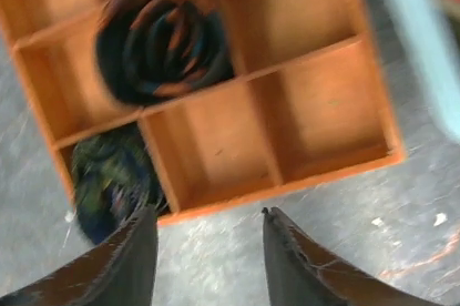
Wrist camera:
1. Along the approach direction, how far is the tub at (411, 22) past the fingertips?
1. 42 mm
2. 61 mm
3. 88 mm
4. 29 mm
3
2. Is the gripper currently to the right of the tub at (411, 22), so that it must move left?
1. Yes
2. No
2
